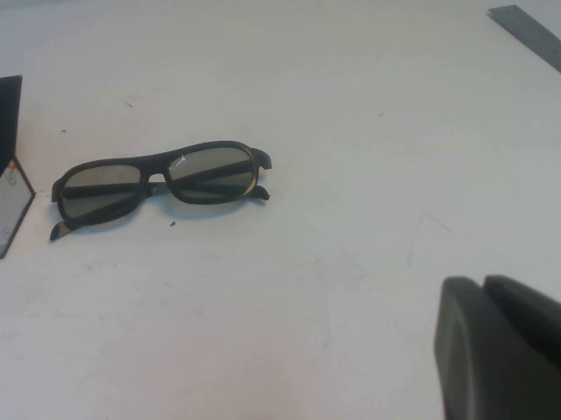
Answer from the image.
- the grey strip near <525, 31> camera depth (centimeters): 50.6
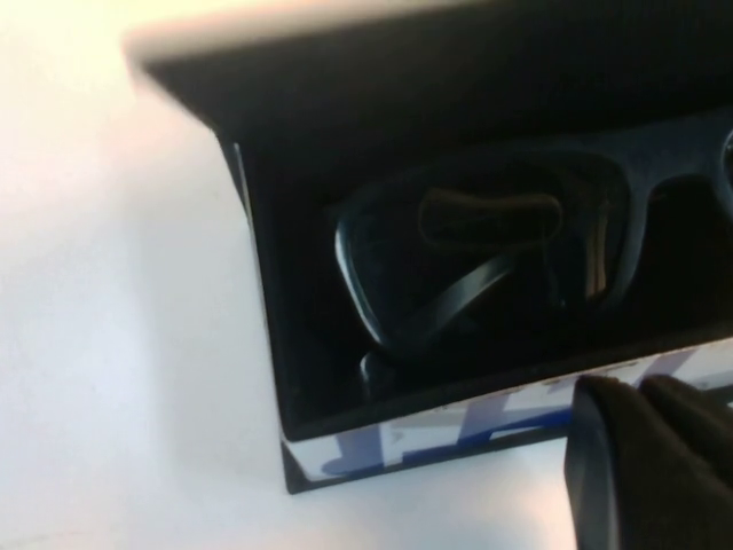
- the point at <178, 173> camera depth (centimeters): 19.2
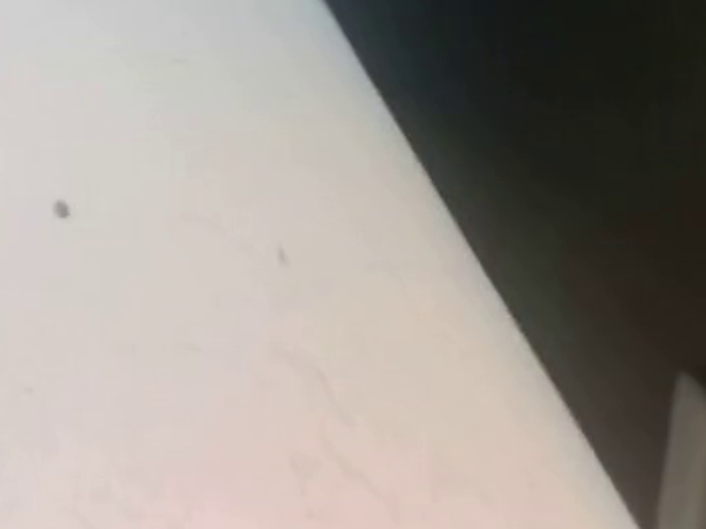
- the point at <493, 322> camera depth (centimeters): 24.1
